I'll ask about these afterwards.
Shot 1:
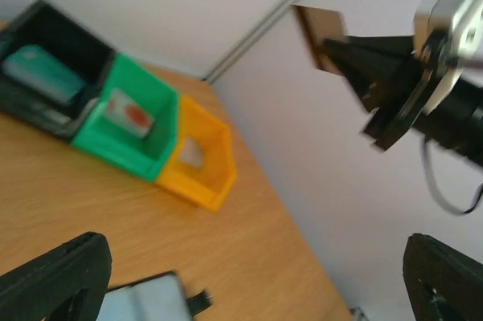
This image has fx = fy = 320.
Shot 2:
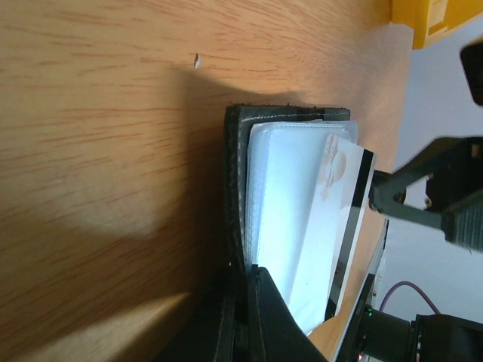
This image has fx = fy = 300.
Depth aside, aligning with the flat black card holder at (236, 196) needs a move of 0.1 cm left and 3.5 cm up.
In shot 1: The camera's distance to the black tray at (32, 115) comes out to 36.4 cm.
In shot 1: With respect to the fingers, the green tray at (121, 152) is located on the left.
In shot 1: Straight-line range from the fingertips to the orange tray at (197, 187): 41.4 cm.
